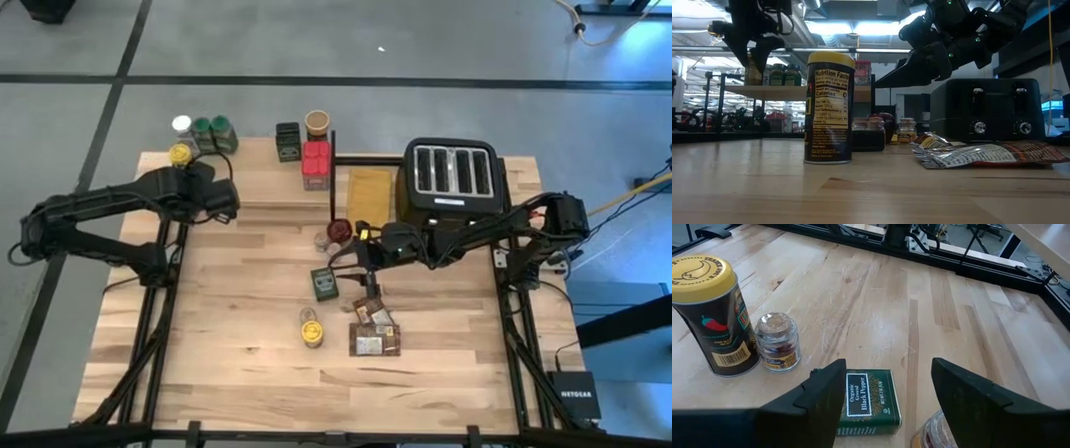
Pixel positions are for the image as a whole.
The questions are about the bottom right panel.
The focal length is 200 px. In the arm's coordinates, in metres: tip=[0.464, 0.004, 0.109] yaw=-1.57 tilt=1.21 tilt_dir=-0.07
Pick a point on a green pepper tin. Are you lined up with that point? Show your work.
Green pepper tin: pixel (868, 401)
Where the gripper would land, going straight down: (859, 446)
Gap right in the picture ≈ 0.002 m
Gap up in the picture ≈ 0.025 m
Picture right, in the arm's axes = (cos(yaw), sin(yaw)) = (cos(-1.57), sin(-1.57)) = (0.001, -1.000)
Picture up, in the arm's axes = (-sin(yaw), cos(yaw)) = (1.000, 0.001)
Move = gap right · picture right + gap up · picture up = 0.002 · (0.001, -1.000) + 0.025 · (1.000, 0.001) = (0.025, -0.002) m
New position = tip + move = (0.464, 0.004) + (0.025, -0.002) = (0.489, 0.002) m
Length of the move = √(0.025² + (-0.002)²) = 0.025 m
Lined up (within 0.02 m)? 0.025 ≥ 0.02, so no
